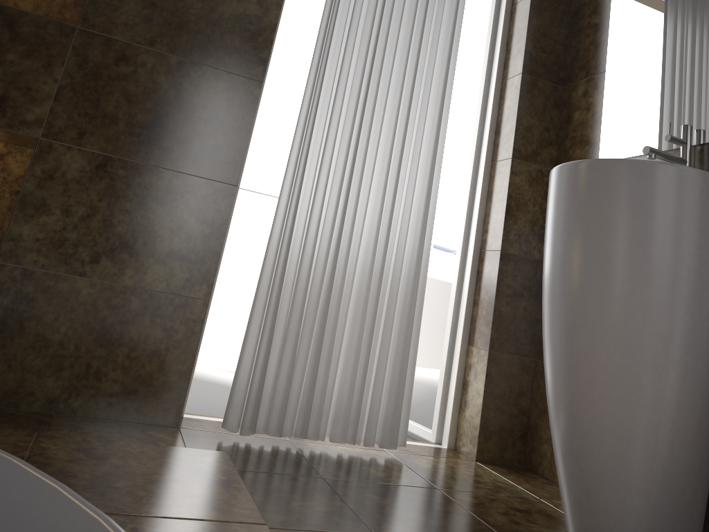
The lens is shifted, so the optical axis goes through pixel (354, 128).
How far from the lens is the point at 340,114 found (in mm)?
2032

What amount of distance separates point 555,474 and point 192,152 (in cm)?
157

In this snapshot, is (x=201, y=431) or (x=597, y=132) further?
(x=597, y=132)

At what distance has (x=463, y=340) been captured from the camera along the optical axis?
224 centimetres

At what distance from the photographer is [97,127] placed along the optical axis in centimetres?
179

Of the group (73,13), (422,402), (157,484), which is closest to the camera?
(157,484)

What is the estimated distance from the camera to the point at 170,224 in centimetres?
181

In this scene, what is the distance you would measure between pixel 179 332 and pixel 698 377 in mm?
1363

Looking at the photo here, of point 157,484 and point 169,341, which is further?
point 169,341

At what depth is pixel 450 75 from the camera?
2258 mm

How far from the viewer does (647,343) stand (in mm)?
1371

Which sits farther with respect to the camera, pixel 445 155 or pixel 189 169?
pixel 445 155

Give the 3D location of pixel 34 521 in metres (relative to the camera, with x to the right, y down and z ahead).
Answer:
(-0.31, 0.38, 0.57)

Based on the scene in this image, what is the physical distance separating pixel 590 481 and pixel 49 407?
1388 mm

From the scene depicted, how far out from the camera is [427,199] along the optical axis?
2079 mm

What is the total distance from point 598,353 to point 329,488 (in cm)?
72

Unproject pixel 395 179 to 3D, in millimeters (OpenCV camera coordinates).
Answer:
(139, 177, 2060)

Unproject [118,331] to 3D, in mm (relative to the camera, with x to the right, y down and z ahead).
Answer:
(-675, 579, 1707)

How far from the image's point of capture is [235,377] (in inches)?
68.7

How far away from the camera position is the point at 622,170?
1.49 metres

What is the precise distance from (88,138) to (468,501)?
1451 millimetres

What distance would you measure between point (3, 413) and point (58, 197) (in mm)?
565

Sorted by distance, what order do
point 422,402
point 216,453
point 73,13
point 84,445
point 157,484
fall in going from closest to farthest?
point 157,484, point 84,445, point 216,453, point 73,13, point 422,402
